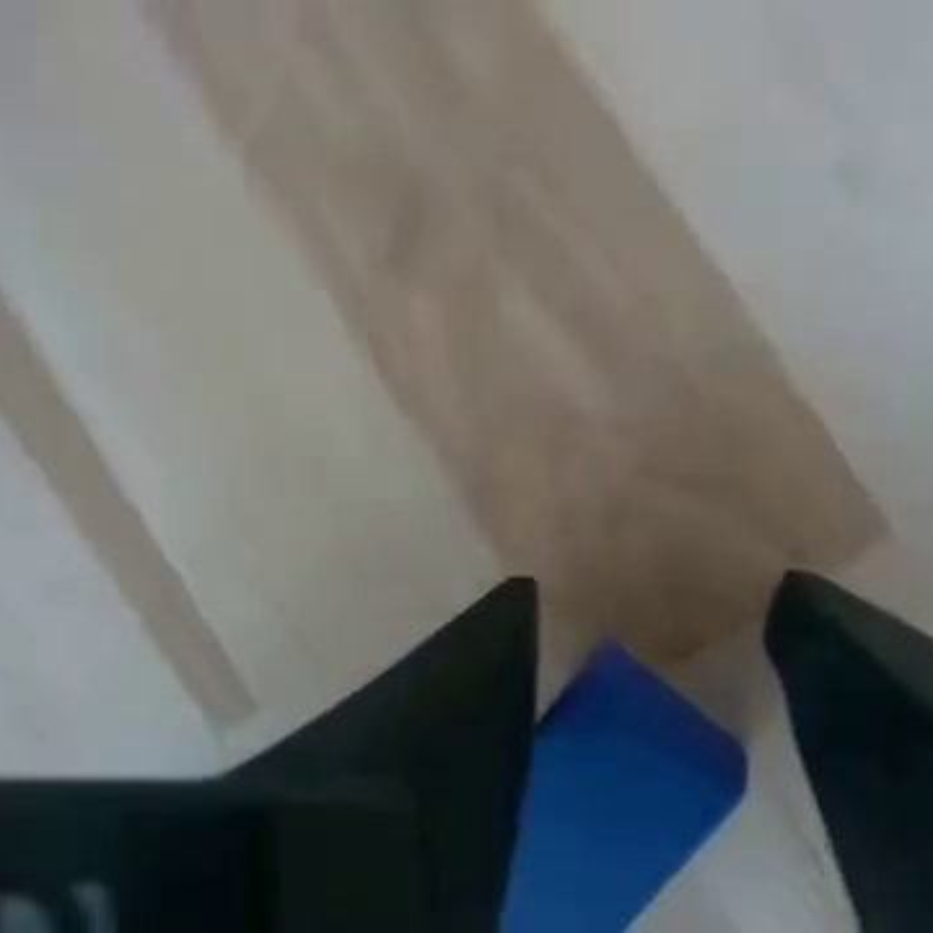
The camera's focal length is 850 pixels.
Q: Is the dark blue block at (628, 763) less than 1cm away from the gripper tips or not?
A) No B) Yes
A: A)
